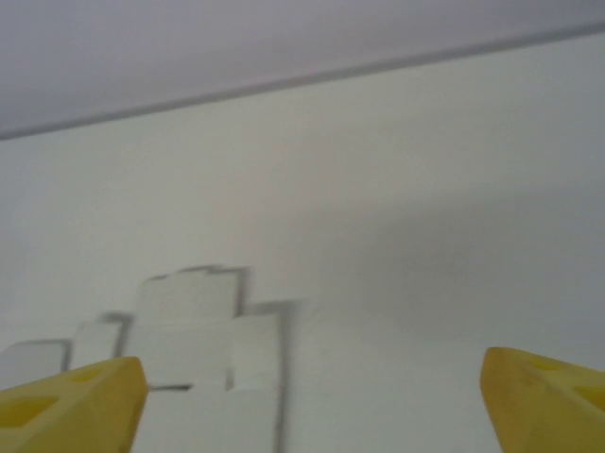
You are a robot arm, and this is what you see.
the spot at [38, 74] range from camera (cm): 43.6
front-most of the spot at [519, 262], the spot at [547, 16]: spot at [519, 262]
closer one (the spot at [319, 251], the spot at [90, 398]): spot at [90, 398]
